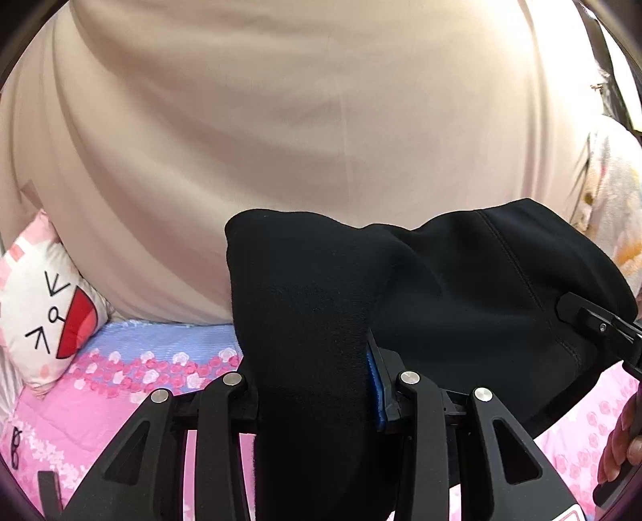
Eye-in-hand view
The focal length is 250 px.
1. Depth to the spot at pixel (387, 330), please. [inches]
5.2 in.
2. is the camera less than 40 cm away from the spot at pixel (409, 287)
Yes.
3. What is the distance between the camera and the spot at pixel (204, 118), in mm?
230 mm.
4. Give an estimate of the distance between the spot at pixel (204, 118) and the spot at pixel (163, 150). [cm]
7.1 cm.
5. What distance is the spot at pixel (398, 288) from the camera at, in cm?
15.0 cm.
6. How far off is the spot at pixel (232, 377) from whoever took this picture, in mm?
82 mm.
